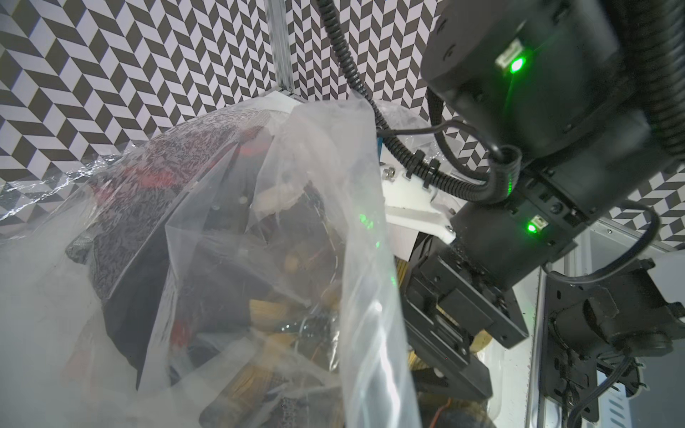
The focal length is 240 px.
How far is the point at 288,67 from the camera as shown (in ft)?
2.009

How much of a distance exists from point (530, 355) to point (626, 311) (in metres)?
0.127

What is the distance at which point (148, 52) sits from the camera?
392 mm

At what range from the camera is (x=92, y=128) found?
1.228 feet

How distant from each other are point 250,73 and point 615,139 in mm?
650

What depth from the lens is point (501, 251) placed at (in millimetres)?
140

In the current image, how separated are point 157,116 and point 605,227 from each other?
0.882 metres

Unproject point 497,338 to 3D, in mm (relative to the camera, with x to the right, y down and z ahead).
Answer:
(86, 66, 144)

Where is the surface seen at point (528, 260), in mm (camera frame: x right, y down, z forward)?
(100, 21, 137)

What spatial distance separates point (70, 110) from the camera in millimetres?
347

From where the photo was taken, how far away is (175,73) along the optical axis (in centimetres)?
43.6

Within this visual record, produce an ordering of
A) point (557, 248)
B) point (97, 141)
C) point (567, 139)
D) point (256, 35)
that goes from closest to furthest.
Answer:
point (567, 139) < point (557, 248) < point (97, 141) < point (256, 35)

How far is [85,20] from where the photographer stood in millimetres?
324

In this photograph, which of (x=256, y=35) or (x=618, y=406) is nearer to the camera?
(x=618, y=406)

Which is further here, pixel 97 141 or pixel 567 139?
pixel 97 141

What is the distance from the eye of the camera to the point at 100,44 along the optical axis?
0.345 m

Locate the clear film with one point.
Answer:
(363, 259)

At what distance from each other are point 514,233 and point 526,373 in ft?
0.966
